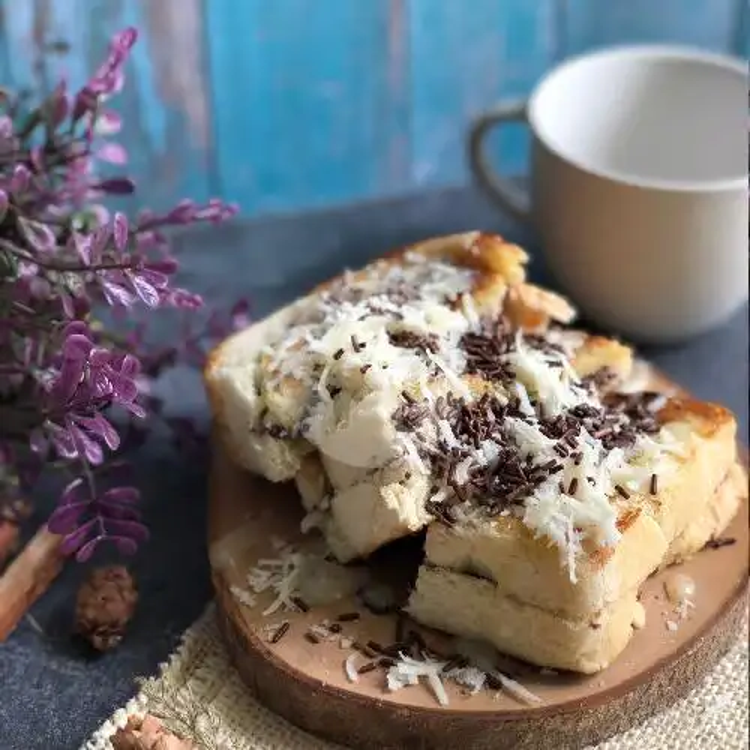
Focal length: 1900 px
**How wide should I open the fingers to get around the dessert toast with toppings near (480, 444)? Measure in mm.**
99 mm

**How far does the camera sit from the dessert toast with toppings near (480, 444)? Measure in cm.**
52.5 cm

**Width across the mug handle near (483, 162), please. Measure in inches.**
1.0 in

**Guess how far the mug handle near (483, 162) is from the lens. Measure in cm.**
70.0 cm

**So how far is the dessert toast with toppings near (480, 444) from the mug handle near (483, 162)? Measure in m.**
0.200 m

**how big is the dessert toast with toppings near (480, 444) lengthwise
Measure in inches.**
5.5 in

